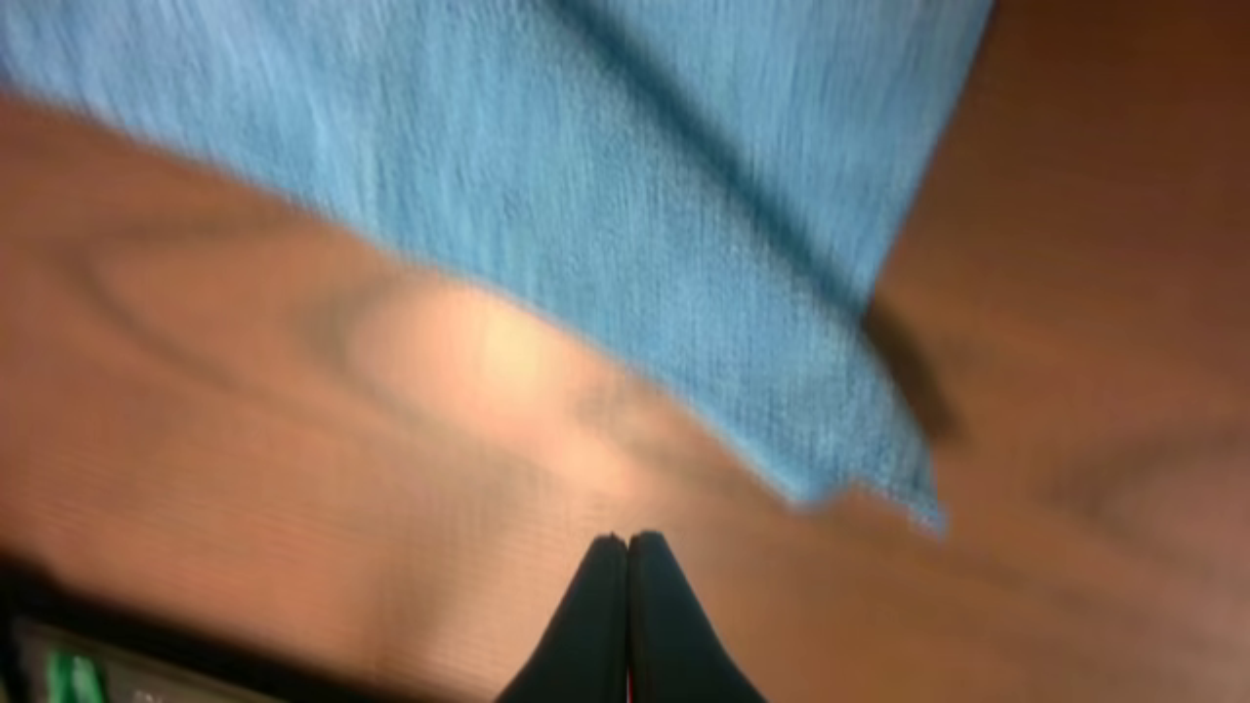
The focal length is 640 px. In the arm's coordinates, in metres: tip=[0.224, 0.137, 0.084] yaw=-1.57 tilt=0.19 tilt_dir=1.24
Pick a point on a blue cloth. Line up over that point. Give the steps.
Blue cloth: at (645, 159)
Going straight down, the gripper lands at: (680, 354)
Gap right in the image ≈ -0.011 m
Gap up in the image ≈ 0.053 m
Image right, in the arm's axes = (cos(yaw), sin(yaw)) = (cos(-1.57), sin(-1.57)) = (0.001, -1.000)
Image up, in the arm's axes = (-sin(yaw), cos(yaw)) = (1.000, 0.001)
Move = gap right · image right + gap up · image up = -0.011 · (0.001, -1.000) + 0.053 · (1.000, 0.001) = (0.053, 0.011) m
Goal = tip + move = (0.224, 0.137) + (0.053, 0.011) = (0.277, 0.148) m
Distance to move = √(0.053² + 0.011²) = 0.054 m
Lined up to begin with (within 0.02 m)? 0.054 ≥ 0.02, so no
